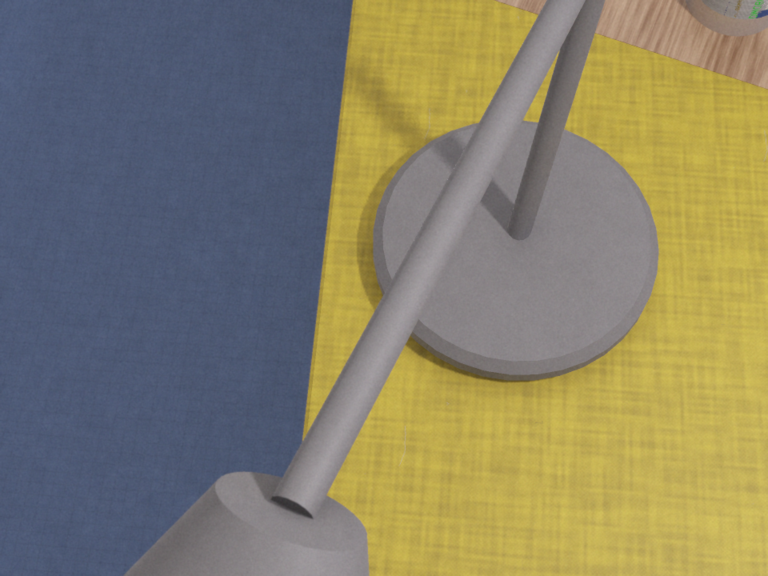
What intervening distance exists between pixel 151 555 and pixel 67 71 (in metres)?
1.268

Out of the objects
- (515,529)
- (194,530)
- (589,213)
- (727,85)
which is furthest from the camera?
(727,85)

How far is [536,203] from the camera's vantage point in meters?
0.537

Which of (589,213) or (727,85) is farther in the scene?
(727,85)

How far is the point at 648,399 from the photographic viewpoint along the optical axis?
0.539 m

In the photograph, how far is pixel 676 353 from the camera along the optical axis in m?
0.549

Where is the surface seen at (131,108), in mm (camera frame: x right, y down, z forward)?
(-319, -227, 1422)

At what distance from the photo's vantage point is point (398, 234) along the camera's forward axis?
557mm

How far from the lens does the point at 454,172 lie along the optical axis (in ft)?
1.110

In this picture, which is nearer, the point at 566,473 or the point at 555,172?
the point at 566,473

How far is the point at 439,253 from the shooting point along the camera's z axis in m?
0.320

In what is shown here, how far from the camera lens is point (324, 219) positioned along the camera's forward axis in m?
1.354

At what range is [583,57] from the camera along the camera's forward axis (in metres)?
0.472

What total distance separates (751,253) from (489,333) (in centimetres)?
14.7

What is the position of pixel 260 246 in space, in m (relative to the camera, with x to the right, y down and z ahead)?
(-0.147, -0.049, 1.339)

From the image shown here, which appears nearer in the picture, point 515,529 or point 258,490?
point 258,490

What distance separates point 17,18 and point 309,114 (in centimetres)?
41.7

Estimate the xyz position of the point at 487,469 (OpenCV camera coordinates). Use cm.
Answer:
(4.8, 8.5, 52.6)

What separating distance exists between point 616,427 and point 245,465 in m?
0.753

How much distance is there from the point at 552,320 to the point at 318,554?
0.968ft

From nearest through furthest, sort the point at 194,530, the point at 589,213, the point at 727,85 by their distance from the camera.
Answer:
the point at 194,530, the point at 589,213, the point at 727,85

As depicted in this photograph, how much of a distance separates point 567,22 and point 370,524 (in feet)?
0.820

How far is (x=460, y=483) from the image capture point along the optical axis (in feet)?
1.716
